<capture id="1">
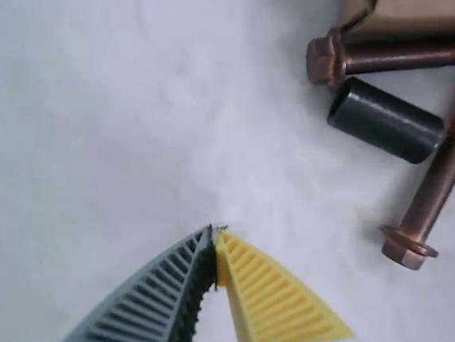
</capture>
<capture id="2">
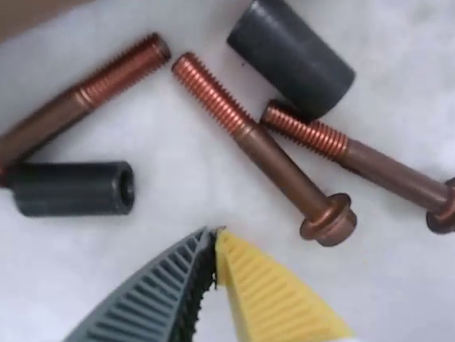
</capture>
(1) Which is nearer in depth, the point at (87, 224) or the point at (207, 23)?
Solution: The point at (207, 23)
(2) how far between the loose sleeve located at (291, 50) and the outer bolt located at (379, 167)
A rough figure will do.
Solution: 2 inches
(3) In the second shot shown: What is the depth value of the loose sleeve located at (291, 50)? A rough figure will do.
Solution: 4 inches
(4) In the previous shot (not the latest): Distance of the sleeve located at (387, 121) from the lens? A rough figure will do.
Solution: 5 inches
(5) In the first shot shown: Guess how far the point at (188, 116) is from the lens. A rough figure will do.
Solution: 6 inches
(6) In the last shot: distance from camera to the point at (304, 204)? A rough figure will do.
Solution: 5 inches
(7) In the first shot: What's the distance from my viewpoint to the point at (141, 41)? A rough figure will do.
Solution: 5 inches
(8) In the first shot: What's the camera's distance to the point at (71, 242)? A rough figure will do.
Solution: 6 inches
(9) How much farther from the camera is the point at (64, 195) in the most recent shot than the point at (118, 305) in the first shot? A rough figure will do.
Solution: 1 inch
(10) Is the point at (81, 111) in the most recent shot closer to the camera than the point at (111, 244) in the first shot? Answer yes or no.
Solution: Yes
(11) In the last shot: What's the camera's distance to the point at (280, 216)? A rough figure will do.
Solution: 5 inches
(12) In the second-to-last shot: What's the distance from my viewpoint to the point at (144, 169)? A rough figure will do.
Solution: 6 inches
